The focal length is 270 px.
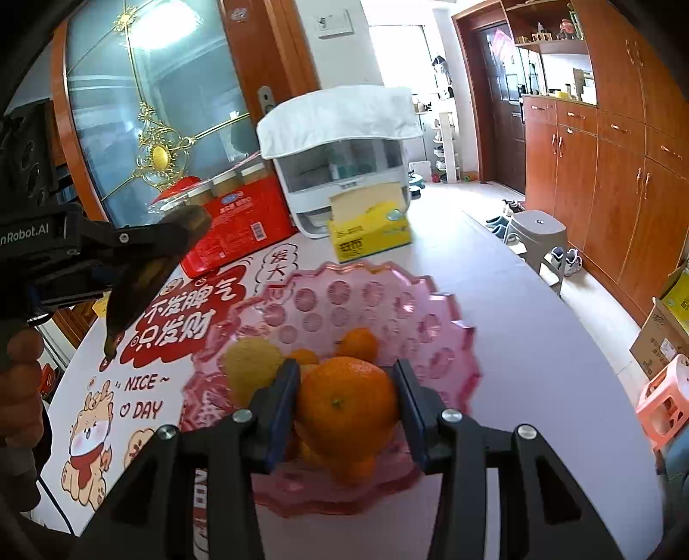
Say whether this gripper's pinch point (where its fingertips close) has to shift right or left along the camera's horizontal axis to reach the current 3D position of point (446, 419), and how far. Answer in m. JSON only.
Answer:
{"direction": "right", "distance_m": 0.031}

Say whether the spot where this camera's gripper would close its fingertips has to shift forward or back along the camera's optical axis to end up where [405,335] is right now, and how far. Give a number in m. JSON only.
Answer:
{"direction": "forward", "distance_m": 0.135}

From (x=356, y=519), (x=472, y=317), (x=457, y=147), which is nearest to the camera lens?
(x=356, y=519)

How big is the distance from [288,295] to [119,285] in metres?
0.23

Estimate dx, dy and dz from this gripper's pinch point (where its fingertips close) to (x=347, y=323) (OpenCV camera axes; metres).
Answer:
(0.001, -0.005, 0.182)

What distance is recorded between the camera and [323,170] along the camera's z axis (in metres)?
0.46

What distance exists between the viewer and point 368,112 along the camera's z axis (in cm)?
38.6

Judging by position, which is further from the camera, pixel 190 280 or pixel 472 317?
pixel 190 280

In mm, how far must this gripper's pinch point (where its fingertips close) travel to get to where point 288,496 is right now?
103

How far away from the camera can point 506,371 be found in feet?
0.75

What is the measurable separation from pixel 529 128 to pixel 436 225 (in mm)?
1754

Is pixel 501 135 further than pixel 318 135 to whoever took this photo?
Yes

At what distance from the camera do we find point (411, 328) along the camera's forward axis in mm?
262

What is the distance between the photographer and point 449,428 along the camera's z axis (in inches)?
2.77

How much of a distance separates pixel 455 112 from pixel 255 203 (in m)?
2.95

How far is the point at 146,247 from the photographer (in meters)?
0.10

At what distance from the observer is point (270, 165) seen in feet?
1.73

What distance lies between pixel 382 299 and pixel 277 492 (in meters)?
0.22

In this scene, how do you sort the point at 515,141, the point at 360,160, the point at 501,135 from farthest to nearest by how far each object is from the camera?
the point at 501,135 > the point at 515,141 > the point at 360,160

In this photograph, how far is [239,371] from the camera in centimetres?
20.6

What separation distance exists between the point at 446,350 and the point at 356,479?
0.13 meters

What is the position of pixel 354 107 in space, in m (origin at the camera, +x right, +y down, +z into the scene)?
(0.016, -0.340, 0.385)

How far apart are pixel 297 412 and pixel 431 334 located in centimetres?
17.3

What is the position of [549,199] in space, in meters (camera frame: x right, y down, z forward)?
(1.457, -0.699, 1.367)

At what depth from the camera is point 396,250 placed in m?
0.45

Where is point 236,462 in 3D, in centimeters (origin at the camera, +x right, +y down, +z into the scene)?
(-2.9, 4.5, 5.6)

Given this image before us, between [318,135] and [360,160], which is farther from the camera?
[360,160]
